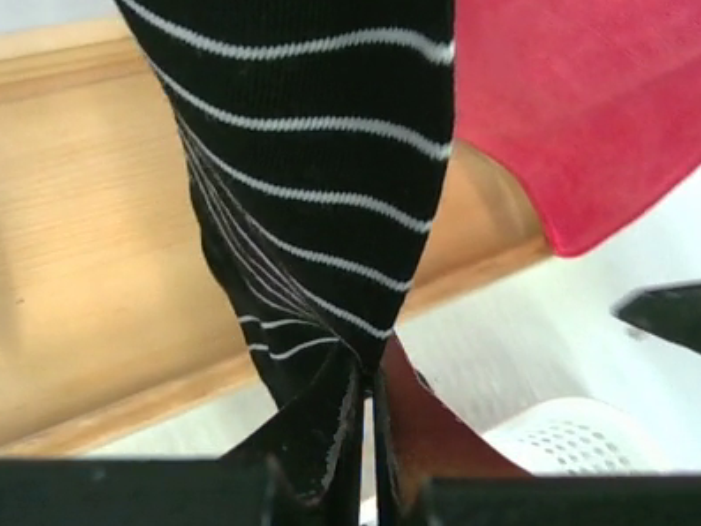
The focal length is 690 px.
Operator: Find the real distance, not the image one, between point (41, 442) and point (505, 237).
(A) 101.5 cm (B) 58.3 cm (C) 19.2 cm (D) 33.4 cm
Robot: D
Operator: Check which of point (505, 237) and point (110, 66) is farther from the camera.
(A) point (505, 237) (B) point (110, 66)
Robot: A
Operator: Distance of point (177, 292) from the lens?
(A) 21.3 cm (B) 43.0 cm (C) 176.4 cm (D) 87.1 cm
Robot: B
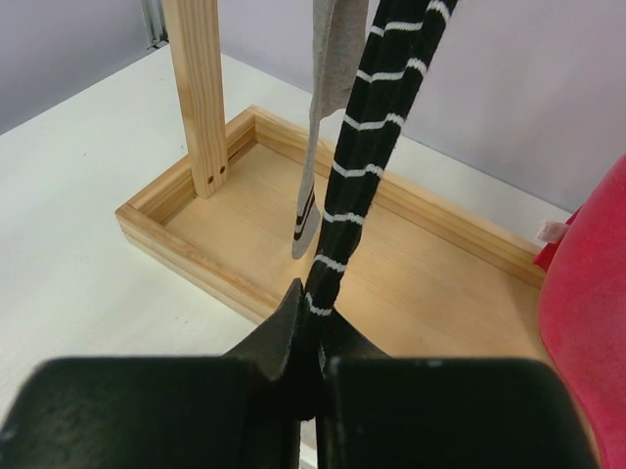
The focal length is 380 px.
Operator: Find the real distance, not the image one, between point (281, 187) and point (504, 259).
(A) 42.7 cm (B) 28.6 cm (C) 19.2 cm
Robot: B
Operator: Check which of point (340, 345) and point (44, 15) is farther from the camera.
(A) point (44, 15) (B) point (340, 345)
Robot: A
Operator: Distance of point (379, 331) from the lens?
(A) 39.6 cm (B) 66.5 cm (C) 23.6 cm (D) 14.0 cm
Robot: A
